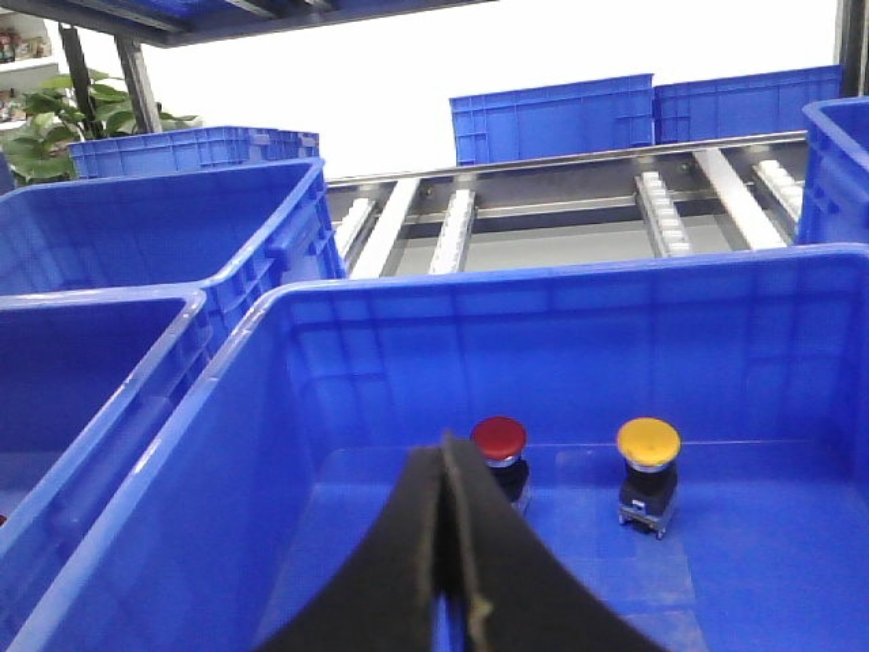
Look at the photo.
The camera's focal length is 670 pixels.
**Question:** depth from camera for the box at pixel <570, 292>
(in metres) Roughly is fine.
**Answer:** 0.47 metres

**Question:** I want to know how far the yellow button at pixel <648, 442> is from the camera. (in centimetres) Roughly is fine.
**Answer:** 43 centimetres

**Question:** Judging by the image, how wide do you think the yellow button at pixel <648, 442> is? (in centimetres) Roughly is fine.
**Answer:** 4 centimetres

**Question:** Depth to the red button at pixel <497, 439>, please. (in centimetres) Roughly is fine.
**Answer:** 46 centimetres

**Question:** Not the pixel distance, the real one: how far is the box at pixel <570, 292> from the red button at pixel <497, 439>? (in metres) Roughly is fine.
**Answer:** 0.11 metres

